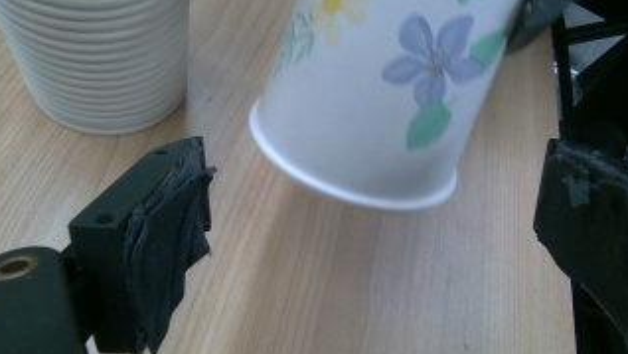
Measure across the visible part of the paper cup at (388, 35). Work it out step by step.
Actual span ≈ 5.5 cm
Endpoints: (298, 0), (493, 77)
Span in pixels = √((493 − 298)² + (77 − 0)²) = 210 px
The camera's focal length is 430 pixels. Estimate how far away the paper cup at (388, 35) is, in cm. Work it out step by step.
Depth = focal length × actual span ÷ span in pixels = 430 × 5.5 ÷ 210 = 11.3 cm
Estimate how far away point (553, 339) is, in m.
0.219
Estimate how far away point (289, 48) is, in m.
0.118
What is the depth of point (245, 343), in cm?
17.7
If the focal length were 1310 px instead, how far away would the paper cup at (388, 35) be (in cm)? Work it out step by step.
Depth = focal length × actual span ÷ span in pixels = 1310 × 5.5 ÷ 210 = 34.3 cm
